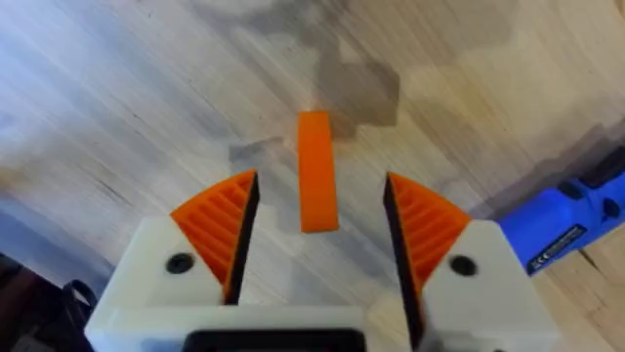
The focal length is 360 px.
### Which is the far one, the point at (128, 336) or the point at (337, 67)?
point at (337, 67)

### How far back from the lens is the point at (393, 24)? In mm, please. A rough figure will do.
225

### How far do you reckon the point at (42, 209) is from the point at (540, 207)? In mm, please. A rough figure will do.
370

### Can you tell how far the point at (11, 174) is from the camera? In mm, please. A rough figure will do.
262

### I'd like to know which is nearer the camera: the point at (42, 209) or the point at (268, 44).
point at (268, 44)

